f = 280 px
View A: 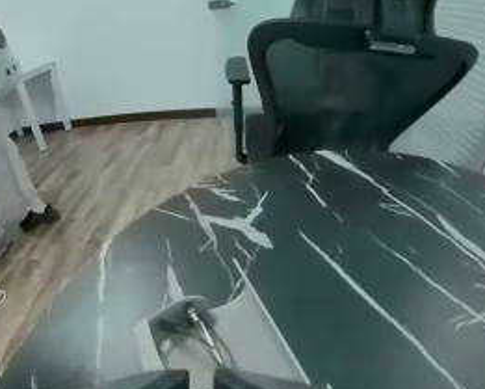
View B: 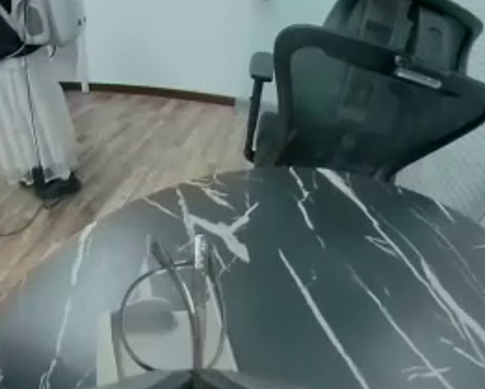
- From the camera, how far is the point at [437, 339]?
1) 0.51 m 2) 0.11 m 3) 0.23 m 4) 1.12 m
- 3
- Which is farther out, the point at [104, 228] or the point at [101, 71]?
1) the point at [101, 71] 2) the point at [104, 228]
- 1
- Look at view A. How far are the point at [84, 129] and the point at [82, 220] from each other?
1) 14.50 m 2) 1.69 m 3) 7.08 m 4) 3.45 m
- 2
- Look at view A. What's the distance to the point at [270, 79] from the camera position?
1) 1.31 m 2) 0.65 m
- 2
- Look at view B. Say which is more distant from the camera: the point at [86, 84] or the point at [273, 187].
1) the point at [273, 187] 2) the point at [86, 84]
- 2
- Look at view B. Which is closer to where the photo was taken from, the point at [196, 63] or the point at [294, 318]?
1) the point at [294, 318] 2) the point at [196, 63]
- 1
